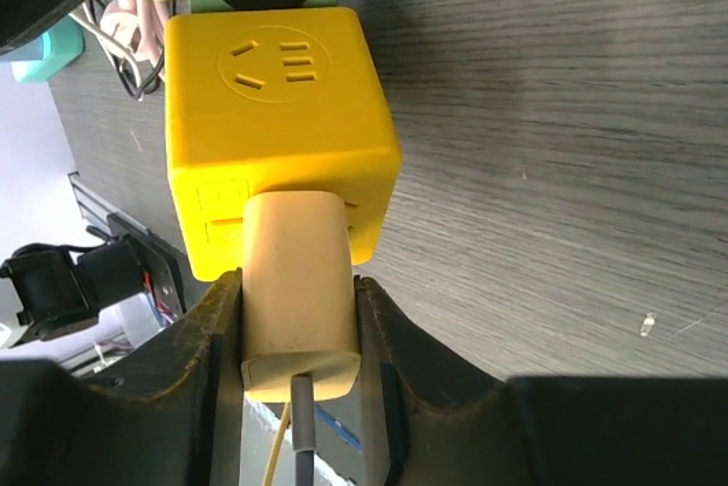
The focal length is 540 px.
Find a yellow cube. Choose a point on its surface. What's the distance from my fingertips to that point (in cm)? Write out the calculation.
Where the fingertips would meet: at (305, 284), depth ≈ 14.9 cm
Yellow cube: at (278, 106), depth ≈ 13.7 cm
Ahead = object depth − fingertip depth = 13.7 − 14.9 = -1.2 cm
Right of the fingertips ≈ -0.7 cm
Down from the fingertips ≈ -4.7 cm
Distance = √(ahead² + right² + down²) = √((-1.2)² + (-0.7)² + (-4.7)²) = 4.9 cm
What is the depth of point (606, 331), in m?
0.160
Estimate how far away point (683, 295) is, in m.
0.138
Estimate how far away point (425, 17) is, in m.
0.174
